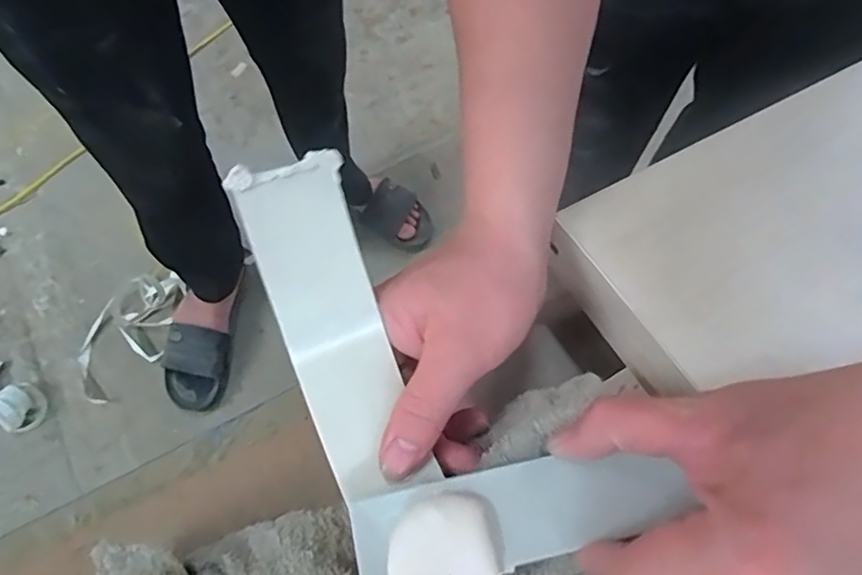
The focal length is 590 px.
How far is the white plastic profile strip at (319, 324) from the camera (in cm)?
26.1
